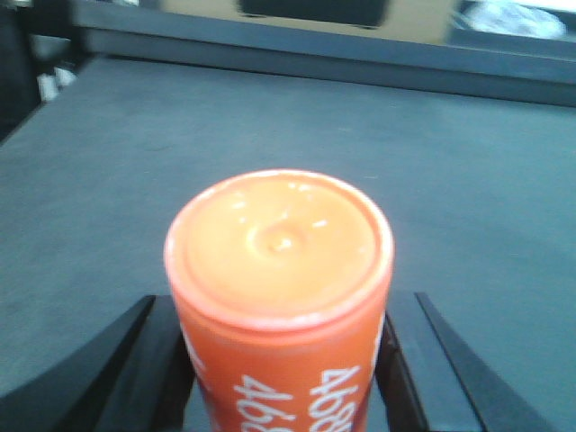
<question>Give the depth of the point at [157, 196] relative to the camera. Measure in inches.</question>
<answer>Roughly 18.9 in</answer>
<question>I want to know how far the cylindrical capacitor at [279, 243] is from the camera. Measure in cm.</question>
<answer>Roughly 9.4 cm</answer>
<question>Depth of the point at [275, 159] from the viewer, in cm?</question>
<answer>Roughly 56.9 cm</answer>
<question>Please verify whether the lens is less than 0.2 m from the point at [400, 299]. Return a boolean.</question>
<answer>True</answer>
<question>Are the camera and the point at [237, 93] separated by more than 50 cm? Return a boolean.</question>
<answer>True</answer>
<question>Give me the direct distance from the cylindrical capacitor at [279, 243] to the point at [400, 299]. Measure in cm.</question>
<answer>Roughly 3.6 cm</answer>
